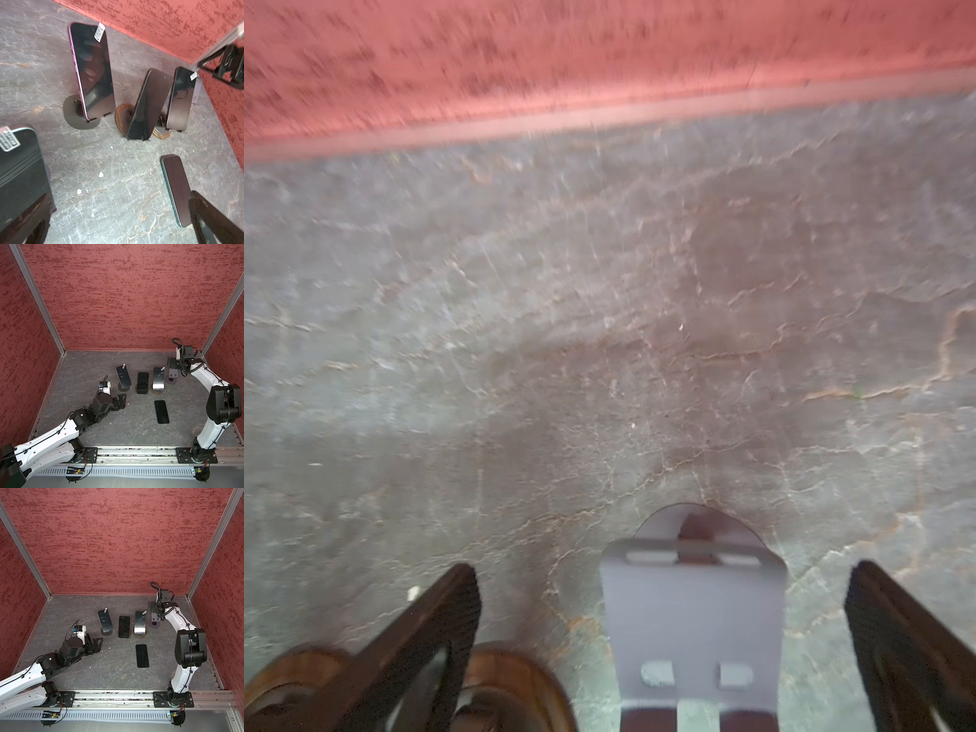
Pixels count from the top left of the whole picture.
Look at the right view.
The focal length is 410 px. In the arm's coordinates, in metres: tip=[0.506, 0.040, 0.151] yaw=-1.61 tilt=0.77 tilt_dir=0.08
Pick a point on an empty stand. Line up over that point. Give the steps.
Empty stand: pixel (692, 633)
Where the gripper would land: (665, 564)
Offset right in the picture ≈ 0.008 m
Offset up in the picture ≈ -0.024 m
Picture right, in the arm's axes = (cos(yaw), sin(yaw)) = (cos(-1.61), sin(-1.61)) = (-0.039, -0.999)
Picture up, in the arm's axes = (-sin(yaw), cos(yaw)) = (0.999, -0.039)
Move = offset right · picture right + offset up · picture up = 0.008 · (-0.039, -0.999) + (-0.024) · (0.999, -0.039) = (-0.024, -0.007) m
New position = tip + move = (0.506, 0.040) + (-0.024, -0.007) = (0.482, 0.033) m
Length of the move = √((-0.024)² + (-0.007)²) = 0.025 m
Lined up already (within 0.02 m)? 0.025 ≥ 0.02, so no
